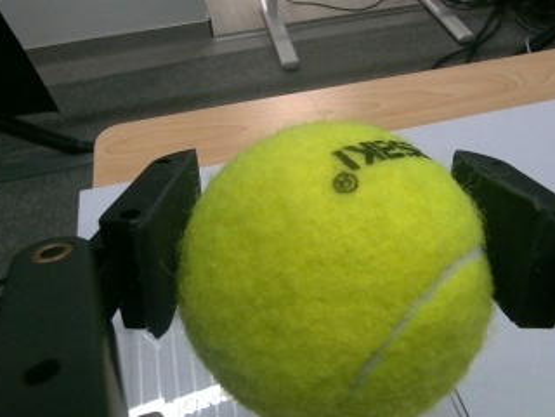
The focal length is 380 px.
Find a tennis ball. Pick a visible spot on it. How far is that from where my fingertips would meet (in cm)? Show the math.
Where the fingertips would meet: pixel (316, 192), depth ≈ 10.8 cm
Tennis ball: pixel (333, 278), depth ≈ 6.6 cm
Ahead = object depth - fingertip depth = 6.6 - 10.8 = -4.2 cm
Right of the fingertips ≈ 0.1 cm
Down from the fingertips ≈ 1.7 cm
Total distance = sqrt(ahead^2 + right^2 + down^2) = sqrt((-4.2)^2 + 0.1^2 + 1.7^2) = 4.5 cm
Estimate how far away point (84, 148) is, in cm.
121.0
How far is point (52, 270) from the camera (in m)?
0.068
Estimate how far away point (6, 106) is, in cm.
109.9
